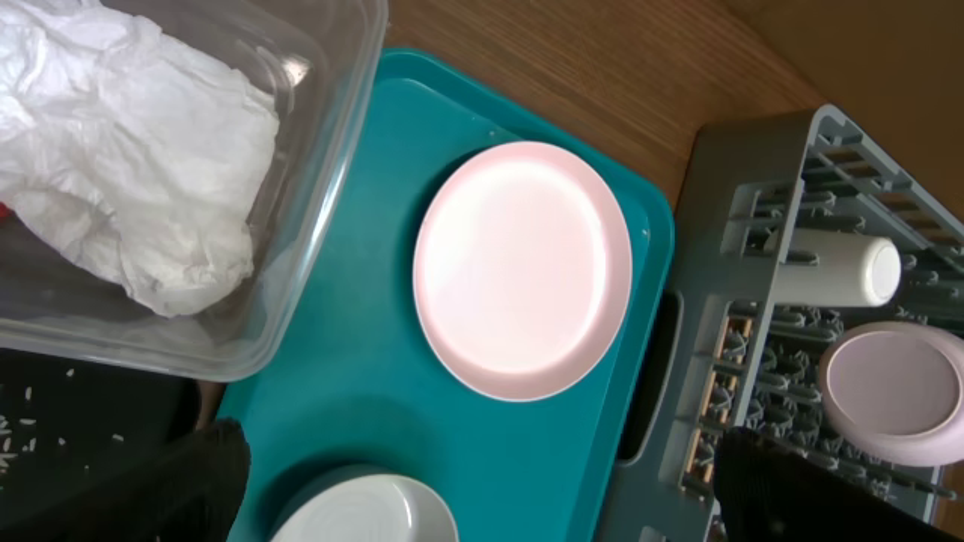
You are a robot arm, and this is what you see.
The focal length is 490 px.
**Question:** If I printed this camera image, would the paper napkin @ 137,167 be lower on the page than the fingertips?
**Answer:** No.

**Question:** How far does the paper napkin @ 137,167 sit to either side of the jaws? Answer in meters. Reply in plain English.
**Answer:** Measured left/right from the fingertips, the paper napkin @ 137,167 sits 0.165 meters left.

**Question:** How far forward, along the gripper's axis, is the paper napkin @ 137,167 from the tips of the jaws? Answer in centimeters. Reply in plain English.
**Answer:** The approach-axis offset between the TCP and the paper napkin @ 137,167 is 15.8 centimeters.

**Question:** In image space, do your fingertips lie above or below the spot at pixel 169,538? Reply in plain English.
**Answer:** The fingertips appear above the spot at pixel 169,538 in the frame.

